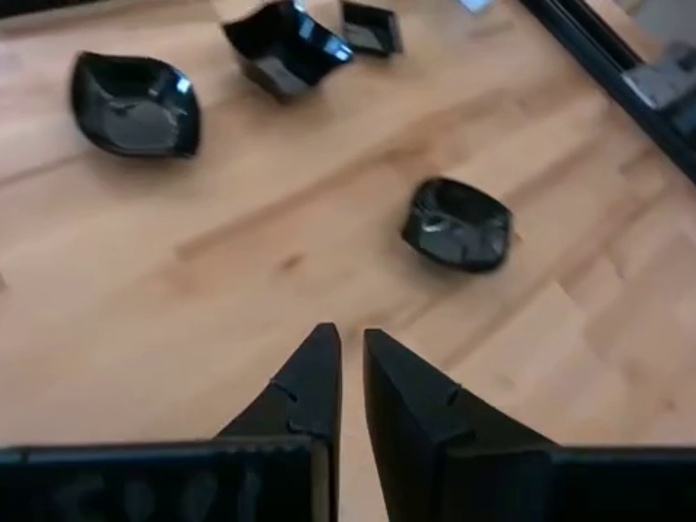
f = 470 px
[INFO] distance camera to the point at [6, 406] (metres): 0.238
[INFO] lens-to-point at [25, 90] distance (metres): 0.319
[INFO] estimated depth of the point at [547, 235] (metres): 0.442
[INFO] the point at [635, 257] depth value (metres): 0.473
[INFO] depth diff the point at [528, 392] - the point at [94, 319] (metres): 0.089
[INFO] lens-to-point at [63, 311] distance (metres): 0.268
